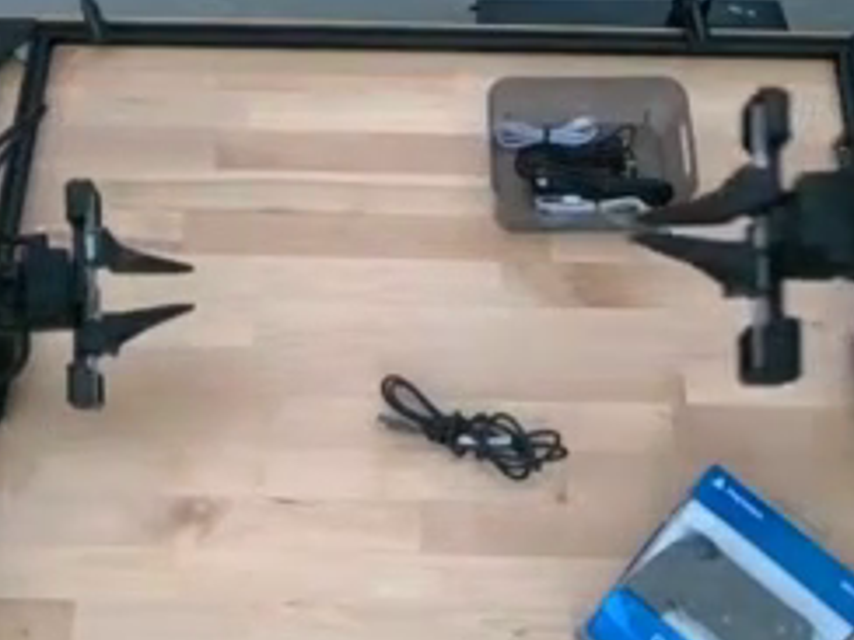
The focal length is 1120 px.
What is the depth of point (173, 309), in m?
0.896
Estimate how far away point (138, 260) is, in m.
0.898
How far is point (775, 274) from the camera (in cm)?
68.0
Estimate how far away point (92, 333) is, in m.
0.873
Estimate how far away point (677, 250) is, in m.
0.692
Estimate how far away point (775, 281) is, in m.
0.679
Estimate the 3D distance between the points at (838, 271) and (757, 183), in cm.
8.7
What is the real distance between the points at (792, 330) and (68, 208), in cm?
55.4
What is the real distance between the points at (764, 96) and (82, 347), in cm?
53.7
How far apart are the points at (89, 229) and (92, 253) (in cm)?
2.3
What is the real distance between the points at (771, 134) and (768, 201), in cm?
4.1
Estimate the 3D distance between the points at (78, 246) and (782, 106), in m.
0.552
